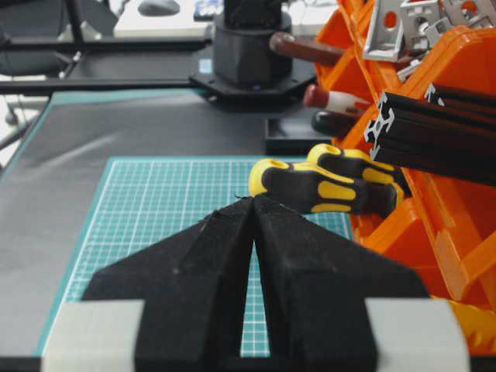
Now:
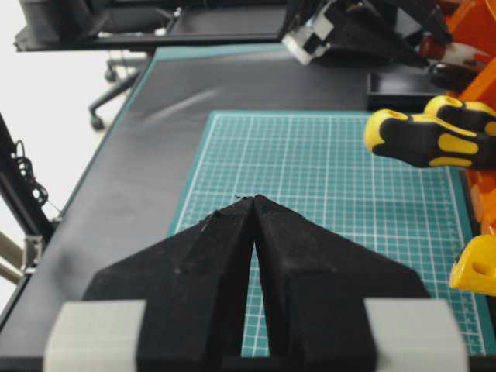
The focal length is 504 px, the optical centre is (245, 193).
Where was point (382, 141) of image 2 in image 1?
[264, 190]
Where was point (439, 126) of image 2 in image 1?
[318, 174]
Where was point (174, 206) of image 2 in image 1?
[68, 259]
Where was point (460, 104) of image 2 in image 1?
[339, 151]
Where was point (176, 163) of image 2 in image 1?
[71, 213]
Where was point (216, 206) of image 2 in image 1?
[113, 257]
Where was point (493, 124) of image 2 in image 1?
[369, 170]
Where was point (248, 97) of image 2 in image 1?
[148, 142]
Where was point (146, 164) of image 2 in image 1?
[38, 215]
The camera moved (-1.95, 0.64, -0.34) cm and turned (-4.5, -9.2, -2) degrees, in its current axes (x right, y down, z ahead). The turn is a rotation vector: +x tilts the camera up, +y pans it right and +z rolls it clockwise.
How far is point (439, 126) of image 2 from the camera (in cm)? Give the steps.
Same point in image 1: (318, 174)
Lens distortion: small
Without the rotation = (318, 174) rotated by (4.5, 9.2, 2) degrees = (405, 137)
Parallax in x = 405 - 439 = -34 px
Pixels from centre = 405 - 245 = 160 px
Depth = (focal length · move right - pixels from centre · move ahead) / parallax = (504 · (-1.95) - 160 · (-0.34)) / (-34) = (-982.8 - (-54.4)) / (-34) = -928.4 / (-34) = 27.3 cm
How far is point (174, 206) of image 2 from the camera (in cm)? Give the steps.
Same point in image 1: (68, 259)
Lens distortion: small
Without the rotation = (68, 259) rotated by (4.5, 9.2, 2) degrees = (154, 213)
Parallax in x = 154 - 174 = -20 px
Pixels from centre = 154 - 245 = -91 px
Depth = (focal length · move right - pixels from centre · move ahead) / parallax = (504 · (-1.95) - (-91) · (-0.34)) / (-20) = (-982.8 - 30.94) / (-20) = -1013.74 / (-20) = 50.7 cm
